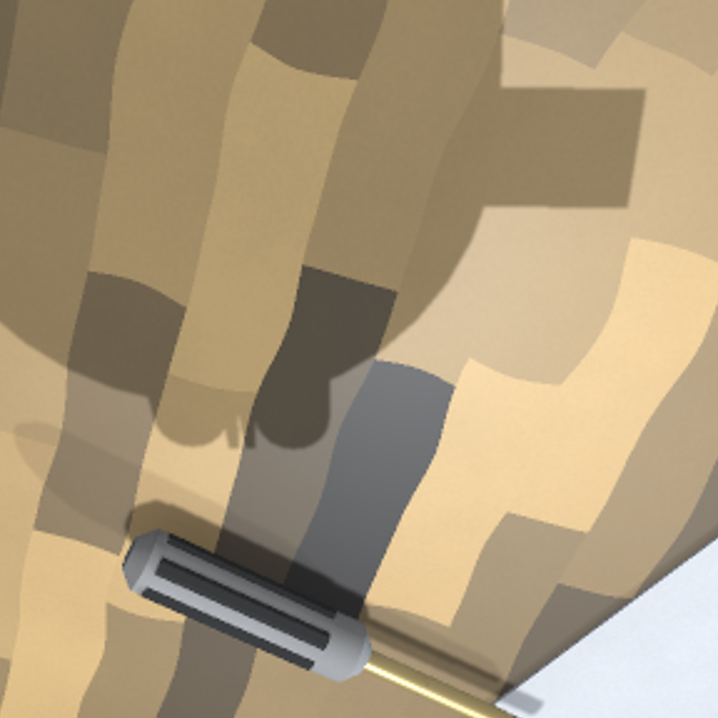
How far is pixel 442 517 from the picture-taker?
7.87 inches

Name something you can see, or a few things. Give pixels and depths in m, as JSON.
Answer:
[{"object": "screwdriver", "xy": [287, 624], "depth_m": 0.195}]

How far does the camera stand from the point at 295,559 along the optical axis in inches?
8.04

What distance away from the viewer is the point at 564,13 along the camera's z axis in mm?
162

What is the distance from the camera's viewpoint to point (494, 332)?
0.184 meters

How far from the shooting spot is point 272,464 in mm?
195

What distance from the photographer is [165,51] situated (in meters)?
0.164

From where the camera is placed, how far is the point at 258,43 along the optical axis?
16.3 centimetres
